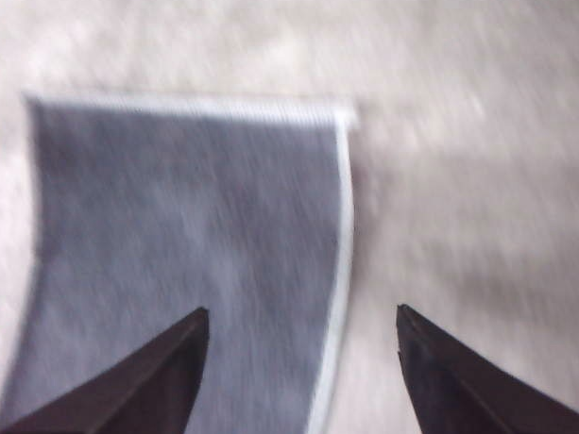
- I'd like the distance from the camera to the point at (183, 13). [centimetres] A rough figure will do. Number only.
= 26
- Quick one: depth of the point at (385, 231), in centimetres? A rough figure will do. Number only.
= 16
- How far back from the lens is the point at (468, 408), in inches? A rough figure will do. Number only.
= 3
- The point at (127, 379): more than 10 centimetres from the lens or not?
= no
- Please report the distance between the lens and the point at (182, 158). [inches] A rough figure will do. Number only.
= 9
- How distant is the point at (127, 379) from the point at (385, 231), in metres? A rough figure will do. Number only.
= 0.11
